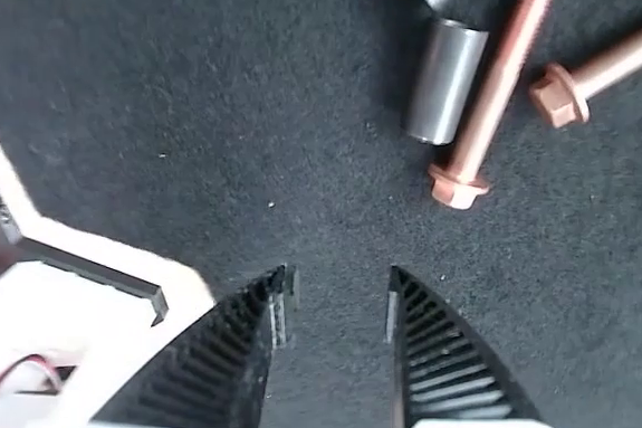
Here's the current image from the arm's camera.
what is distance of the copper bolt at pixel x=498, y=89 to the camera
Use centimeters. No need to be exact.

Approx. 17 centimeters.

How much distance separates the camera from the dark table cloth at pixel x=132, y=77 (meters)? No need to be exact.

Approx. 0.18 meters.

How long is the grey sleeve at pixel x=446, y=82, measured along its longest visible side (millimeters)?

Approx. 40 millimeters.

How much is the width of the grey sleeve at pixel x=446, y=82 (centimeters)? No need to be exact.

Approx. 2 centimeters.

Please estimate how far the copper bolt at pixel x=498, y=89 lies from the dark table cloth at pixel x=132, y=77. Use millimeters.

Approx. 127 millimeters.

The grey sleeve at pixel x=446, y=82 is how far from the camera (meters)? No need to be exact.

Approx. 0.17 meters.

